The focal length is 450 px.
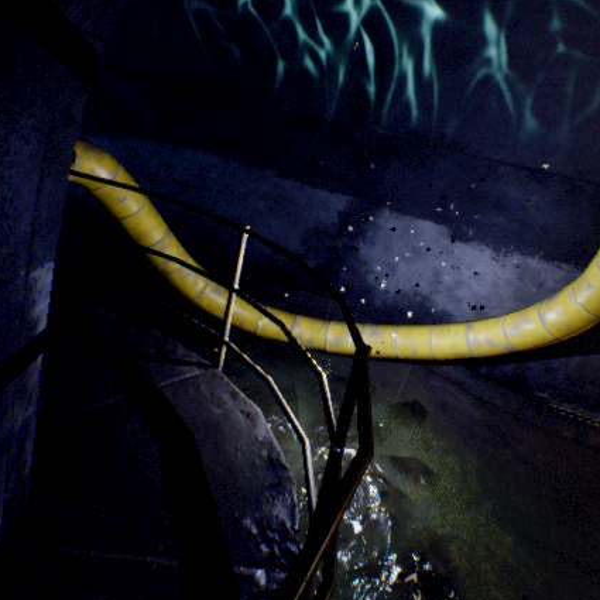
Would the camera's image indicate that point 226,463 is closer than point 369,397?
No

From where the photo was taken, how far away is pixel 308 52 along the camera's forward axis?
220 inches

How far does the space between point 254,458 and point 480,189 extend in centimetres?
392

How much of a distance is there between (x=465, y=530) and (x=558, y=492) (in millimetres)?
1176

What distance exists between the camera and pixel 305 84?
19.5ft

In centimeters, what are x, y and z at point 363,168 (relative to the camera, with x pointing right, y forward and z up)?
(91, 613, 186)

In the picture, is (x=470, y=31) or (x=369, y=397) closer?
(x=369, y=397)

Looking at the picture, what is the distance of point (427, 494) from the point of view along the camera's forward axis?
4.50 metres

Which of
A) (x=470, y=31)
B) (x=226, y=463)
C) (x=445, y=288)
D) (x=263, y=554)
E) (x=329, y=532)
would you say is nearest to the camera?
(x=329, y=532)

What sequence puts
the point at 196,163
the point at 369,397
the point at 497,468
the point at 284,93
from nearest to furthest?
1. the point at 369,397
2. the point at 497,468
3. the point at 284,93
4. the point at 196,163

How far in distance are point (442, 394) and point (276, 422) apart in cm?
214

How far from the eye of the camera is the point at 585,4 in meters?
3.22

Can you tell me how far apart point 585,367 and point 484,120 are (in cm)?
299

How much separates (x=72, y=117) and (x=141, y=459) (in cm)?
199

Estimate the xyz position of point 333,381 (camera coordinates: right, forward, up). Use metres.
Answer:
(0.44, 5.59, -0.96)

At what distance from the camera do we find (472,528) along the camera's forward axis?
166 inches

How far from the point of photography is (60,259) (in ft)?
24.3

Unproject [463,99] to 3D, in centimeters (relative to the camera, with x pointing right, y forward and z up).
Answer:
(189, 478, 231)

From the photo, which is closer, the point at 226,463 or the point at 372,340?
the point at 226,463

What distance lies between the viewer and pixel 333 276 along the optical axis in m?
6.80

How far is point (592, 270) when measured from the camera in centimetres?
366

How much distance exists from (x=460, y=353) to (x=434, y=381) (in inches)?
28.7

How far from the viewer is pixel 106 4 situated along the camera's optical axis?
5.45 feet
